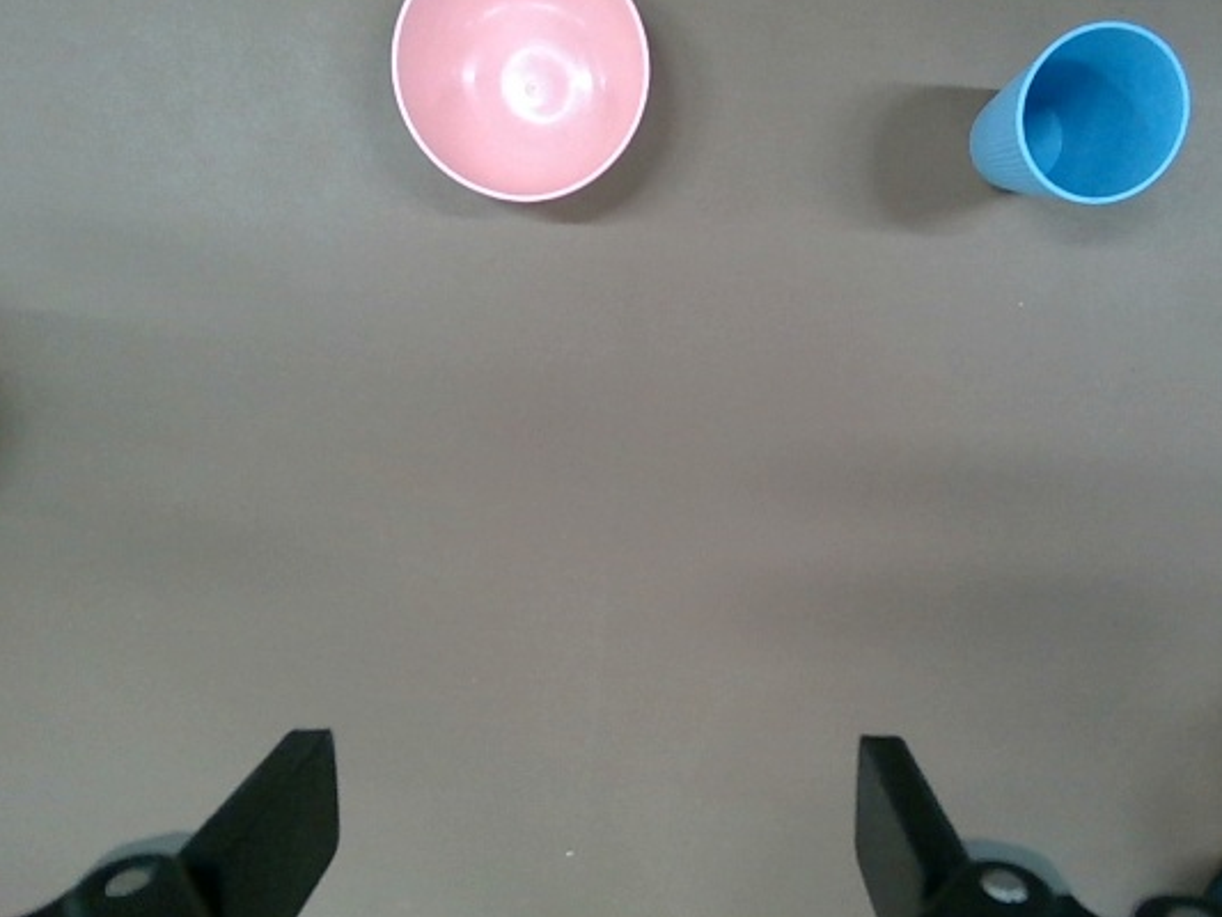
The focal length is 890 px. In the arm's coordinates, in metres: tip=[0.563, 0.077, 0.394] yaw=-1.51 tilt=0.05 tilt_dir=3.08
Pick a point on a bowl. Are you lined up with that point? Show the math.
Bowl: at (517, 37)
Going straight down, the gripper lands at: (644, 420)
Offset right in the picture ~ -0.067 m
Offset up in the picture ~ 0.222 m
Picture right, in the arm's axes = (cos(yaw), sin(yaw)) = (cos(-1.51), sin(-1.51)) = (0.061, -0.998)
Picture up, in the arm's axes = (-sin(yaw), cos(yaw)) = (0.998, 0.061)
Move = offset right * picture right + offset up * picture up = -0.067 * (0.061, -0.998) + 0.222 * (0.998, 0.061) = (0.217, 0.080) m
Target = tip + move = (0.563, 0.077) + (0.217, 0.080) = (0.780, 0.157) m
Distance to move = sqrt(0.217**2 + 0.080**2) = 0.231 m
Lined up (within 0.02 m)? 0.231 >= 0.02, so no
